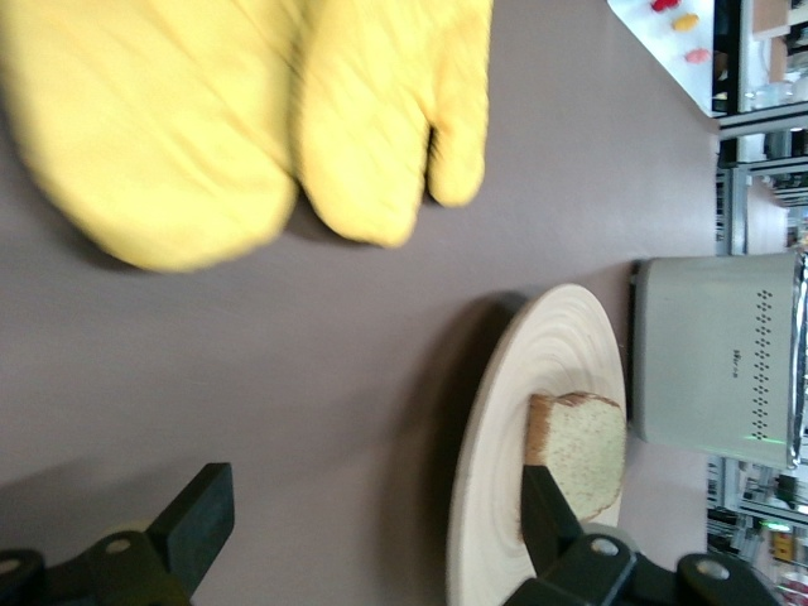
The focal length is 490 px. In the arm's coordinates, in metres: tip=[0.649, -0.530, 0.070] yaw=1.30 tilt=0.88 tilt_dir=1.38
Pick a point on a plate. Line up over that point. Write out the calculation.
Plate: pixel (557, 350)
Going straight down, the gripper lands at: (256, 452)
Error right in the picture ≈ 0.245 m
Error up in the picture ≈ 0.021 m
Picture right, in the arm's axes = (cos(yaw), sin(yaw)) = (cos(1.30), sin(1.30)) = (0.267, 0.964)
Picture up, in the arm's axes = (-sin(yaw), cos(yaw)) = (-0.964, 0.267)
Move = error right × picture right + error up × picture up = 0.245 × (0.267, 0.964) + 0.021 × (-0.964, 0.267) = (0.045, 0.242) m
New position = tip + move = (0.649, -0.530) + (0.045, 0.242) = (0.694, -0.288) m
Length of the move = √(0.045² + 0.242²) = 0.246 m
Lined up before moving (within 0.02 m)? 0.246 ≥ 0.02, so no
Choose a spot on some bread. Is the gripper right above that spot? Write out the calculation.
Bread: pixel (576, 429)
Going straight down, the gripper lands at: (256, 452)
Error right in the picture ≈ 0.263 m
Error up in the picture ≈ -0.043 m (as if seen from straight overhead; perspective puts the point's pixel above the landing spot)
Picture right, in the arm's axes = (cos(yaw), sin(yaw)) = (cos(1.30), sin(1.30)) = (0.267, 0.964)
Picture up, in the arm's axes = (-sin(yaw), cos(yaw)) = (-0.964, 0.267)
Move = error right × picture right + error up × picture up = 0.263 × (0.267, 0.964) + (-0.043) × (-0.964, 0.267) = (0.112, 0.242) m
New position = tip + move = (0.649, -0.530) + (0.112, 0.242) = (0.761, -0.288) m
Length of the move = √(0.112² + 0.242²) = 0.267 m
Lined up (within 0.02 m)? 0.267 ≥ 0.02, so no
